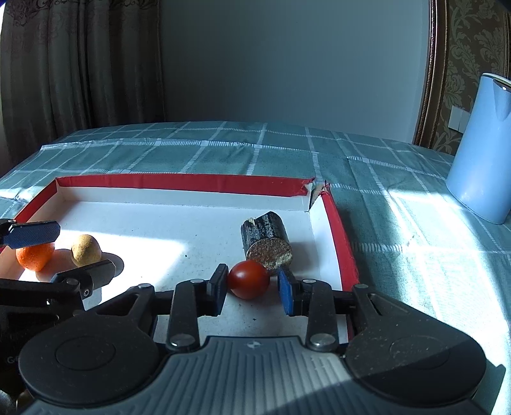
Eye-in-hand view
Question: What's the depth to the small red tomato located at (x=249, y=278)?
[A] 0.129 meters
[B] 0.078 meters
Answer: A

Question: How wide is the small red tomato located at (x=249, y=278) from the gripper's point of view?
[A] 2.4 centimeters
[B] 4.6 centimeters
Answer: A

